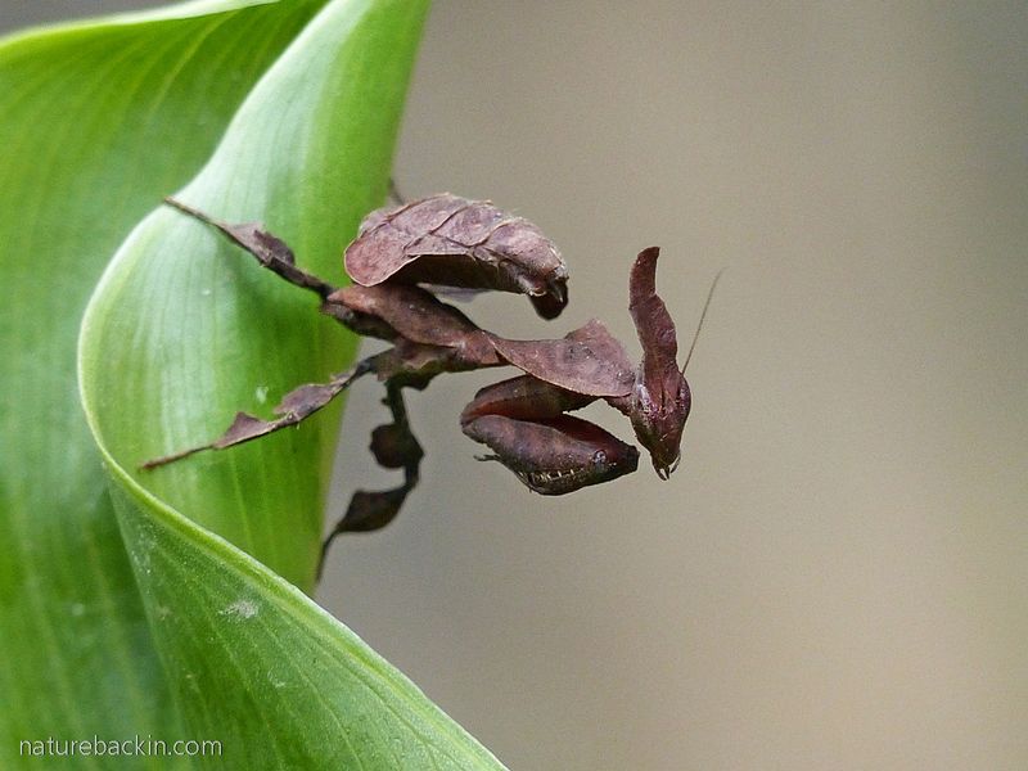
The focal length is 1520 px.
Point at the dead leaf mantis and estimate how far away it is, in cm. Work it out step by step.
Position in the image: (460, 343)
Edge pixels: (167, 199), (686, 405)
Size in pixels = sqrt((686 - 167)^2 + (405 - 199)^2) = 558 px
True size: about 3.9 cm
Distance = focal length * true size / size in pixels = 1520 * 3.9 / 558 = 10.6 cm
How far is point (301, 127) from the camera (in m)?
0.10
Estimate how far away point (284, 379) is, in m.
0.11
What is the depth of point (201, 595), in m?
0.09
